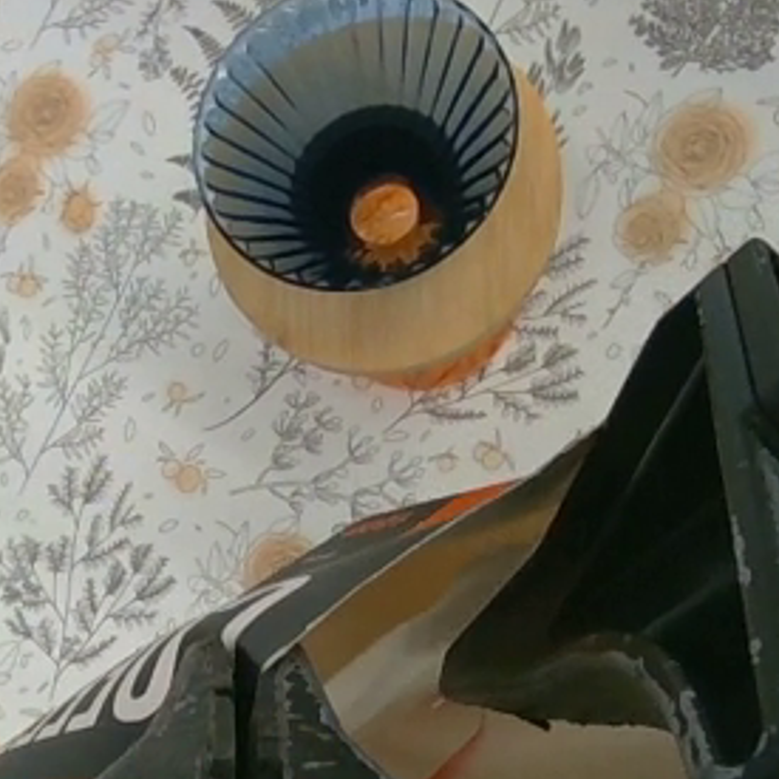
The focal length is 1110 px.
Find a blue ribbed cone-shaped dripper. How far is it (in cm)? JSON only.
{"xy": [366, 83], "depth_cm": 35.9}
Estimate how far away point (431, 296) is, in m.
0.36
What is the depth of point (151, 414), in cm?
53.5
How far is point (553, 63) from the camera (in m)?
0.50
